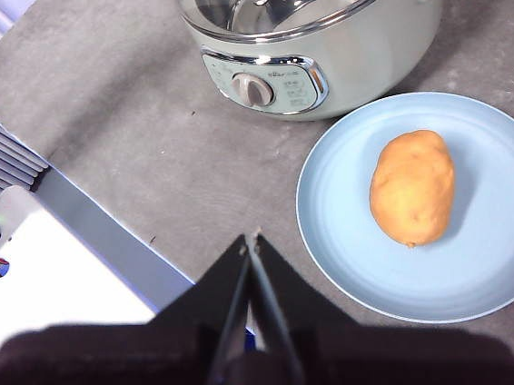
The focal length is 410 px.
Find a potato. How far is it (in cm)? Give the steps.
Pixel: (413, 187)
Opposite edges: (412, 131), (412, 247)
Size in pixels = 247 - 131 = 116 px
Actual size ≈ 9.2 cm
Distance = focal length × actual size / size in pixels = 410 × 9.2 / 116 = 32.5 cm
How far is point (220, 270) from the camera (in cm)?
10.3
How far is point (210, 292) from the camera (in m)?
0.091
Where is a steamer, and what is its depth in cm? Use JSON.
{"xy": [361, 40], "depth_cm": 32.4}
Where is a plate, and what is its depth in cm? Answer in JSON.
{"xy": [489, 267], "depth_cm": 31.2}
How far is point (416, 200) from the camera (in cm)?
30.1
